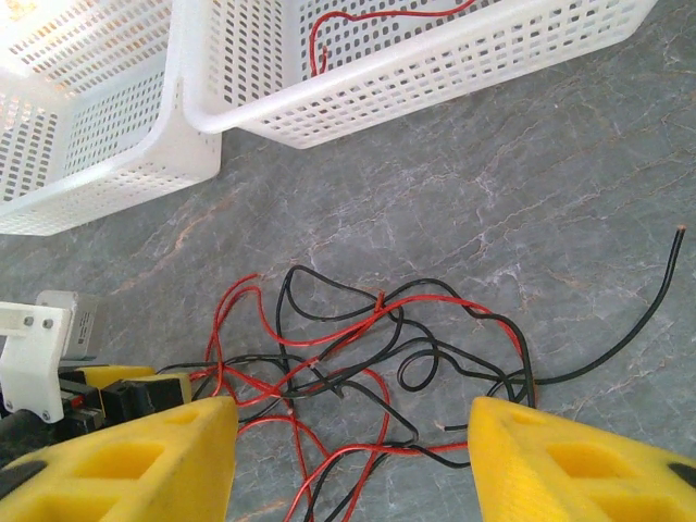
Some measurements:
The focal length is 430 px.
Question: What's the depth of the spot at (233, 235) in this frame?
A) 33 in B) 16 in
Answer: B

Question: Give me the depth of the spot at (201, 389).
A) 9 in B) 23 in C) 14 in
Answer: C

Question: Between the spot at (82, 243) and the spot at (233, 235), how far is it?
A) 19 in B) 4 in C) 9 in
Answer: C

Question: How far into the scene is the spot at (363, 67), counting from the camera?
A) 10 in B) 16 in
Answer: A

